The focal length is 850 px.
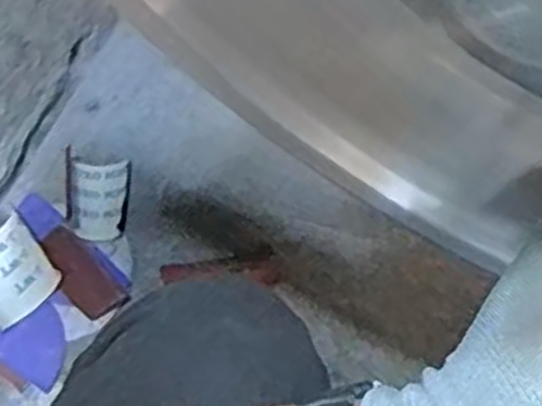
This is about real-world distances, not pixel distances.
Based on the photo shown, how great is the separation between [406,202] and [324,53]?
8.8 centimetres

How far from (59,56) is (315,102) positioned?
0.554 metres

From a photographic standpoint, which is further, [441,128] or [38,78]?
[38,78]

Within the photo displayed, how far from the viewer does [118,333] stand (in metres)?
0.440

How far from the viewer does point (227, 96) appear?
424 millimetres

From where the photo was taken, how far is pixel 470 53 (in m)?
0.437

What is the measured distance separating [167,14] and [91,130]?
1.894 ft

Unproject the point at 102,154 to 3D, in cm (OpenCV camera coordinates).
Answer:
(-17.7, -5.1, 93.8)

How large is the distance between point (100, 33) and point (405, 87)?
59.8 cm

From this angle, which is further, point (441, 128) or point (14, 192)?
point (14, 192)

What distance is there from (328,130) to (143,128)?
544 millimetres

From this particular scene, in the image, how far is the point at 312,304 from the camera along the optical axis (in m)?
0.879

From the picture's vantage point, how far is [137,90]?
0.975 meters

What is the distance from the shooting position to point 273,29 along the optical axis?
0.417 metres

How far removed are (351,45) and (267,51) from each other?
4.4 cm

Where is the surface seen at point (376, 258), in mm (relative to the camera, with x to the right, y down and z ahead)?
(110, 58, 871)

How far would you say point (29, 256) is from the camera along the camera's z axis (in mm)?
886

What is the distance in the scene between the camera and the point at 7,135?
888 mm

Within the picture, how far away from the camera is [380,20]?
0.429m

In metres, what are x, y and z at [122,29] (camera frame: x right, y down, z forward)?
(-0.163, -0.193, 0.985)
